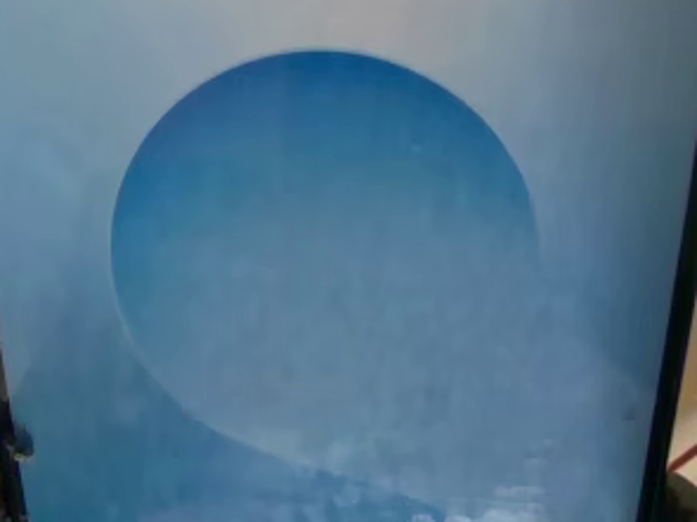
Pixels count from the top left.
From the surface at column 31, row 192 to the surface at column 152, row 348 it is 20 mm.
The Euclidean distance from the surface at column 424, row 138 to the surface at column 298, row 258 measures 17 mm.
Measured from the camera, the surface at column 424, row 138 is 73 mm away.
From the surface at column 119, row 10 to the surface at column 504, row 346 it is 50 mm.
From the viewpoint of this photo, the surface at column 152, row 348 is 81 mm away.
